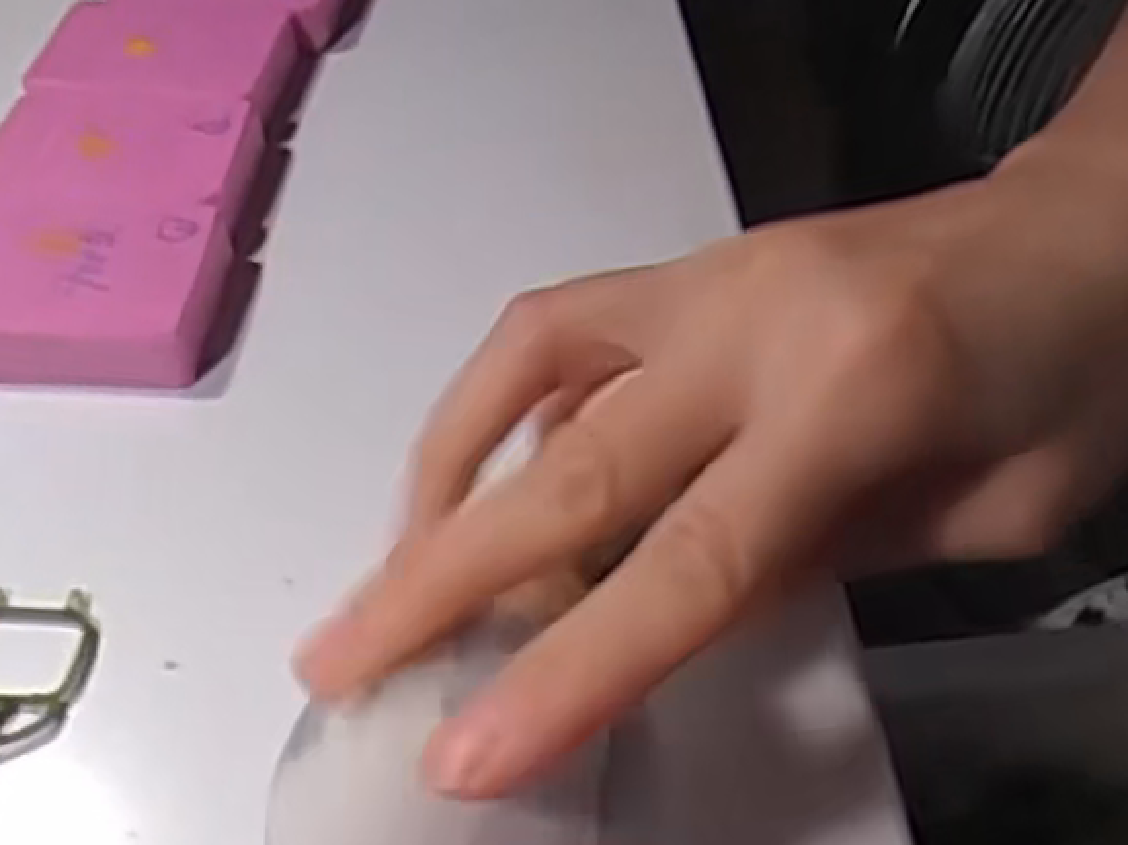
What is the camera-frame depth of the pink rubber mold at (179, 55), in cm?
40.6
